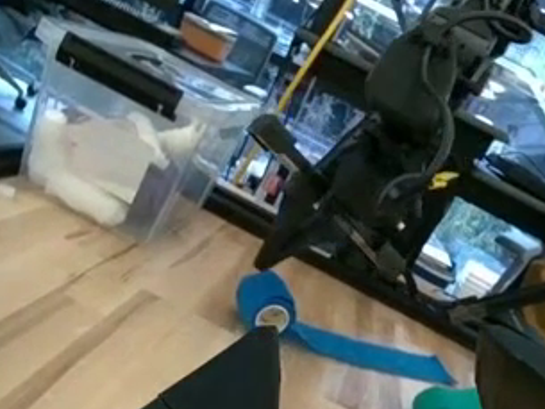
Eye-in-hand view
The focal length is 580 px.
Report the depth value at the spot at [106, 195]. 58.6 centimeters
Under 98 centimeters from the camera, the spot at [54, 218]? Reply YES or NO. YES
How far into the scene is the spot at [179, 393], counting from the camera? 7.5 centimeters
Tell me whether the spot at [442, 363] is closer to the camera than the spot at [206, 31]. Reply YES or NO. YES
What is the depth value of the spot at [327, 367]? 53.1 centimeters
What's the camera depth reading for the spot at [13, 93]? 349.3 centimeters
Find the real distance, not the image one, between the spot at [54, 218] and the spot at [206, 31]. 201.2 centimeters
